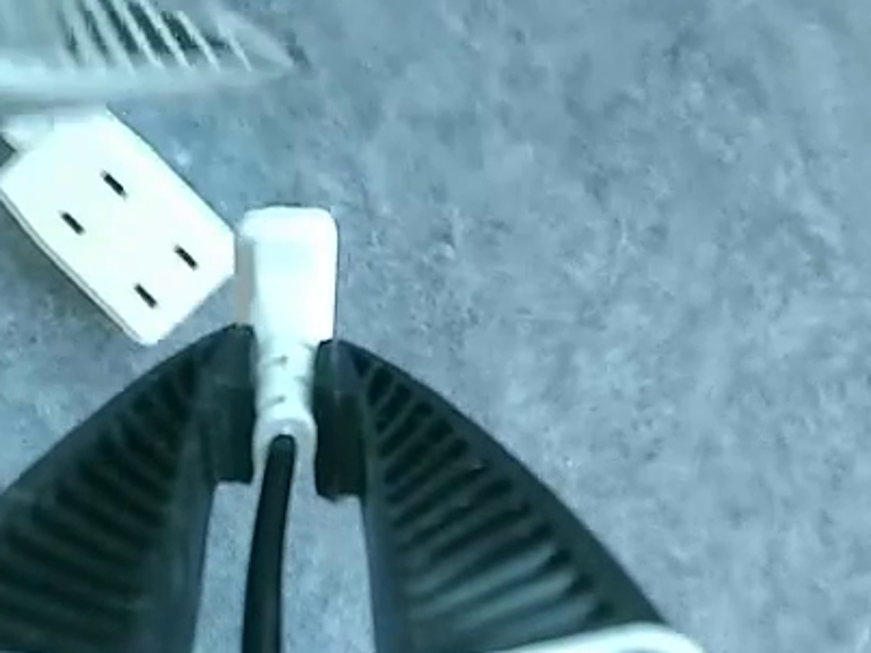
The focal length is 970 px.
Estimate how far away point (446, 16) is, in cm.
22.7
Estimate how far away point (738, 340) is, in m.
0.23
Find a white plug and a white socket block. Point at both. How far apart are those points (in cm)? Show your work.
White plug: at (284, 273), depth ≈ 13.2 cm
White socket block: at (117, 223), depth ≈ 20.6 cm
Offset across the image ≈ 4.1 cm
Depth offset = 20.6 − 13.2 = 7.4 cm
Total distance = √(offset across the image² + depth offset²) = √(4.1² + 7.4²) = 8.5 cm
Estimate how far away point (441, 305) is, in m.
0.23
